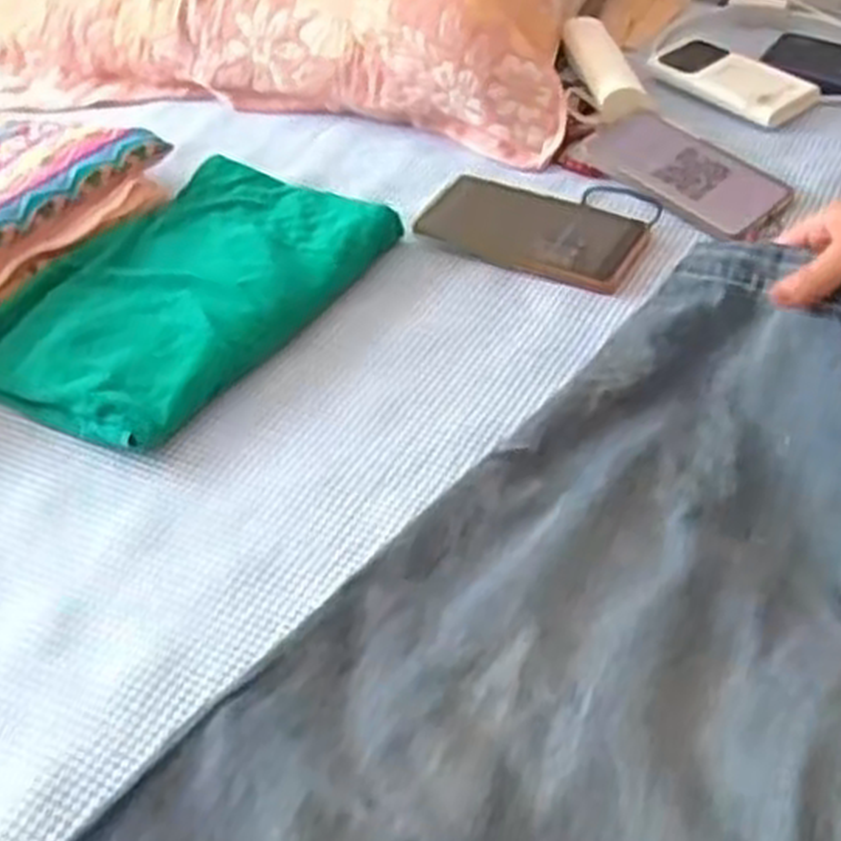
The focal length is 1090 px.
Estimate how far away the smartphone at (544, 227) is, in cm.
80.5
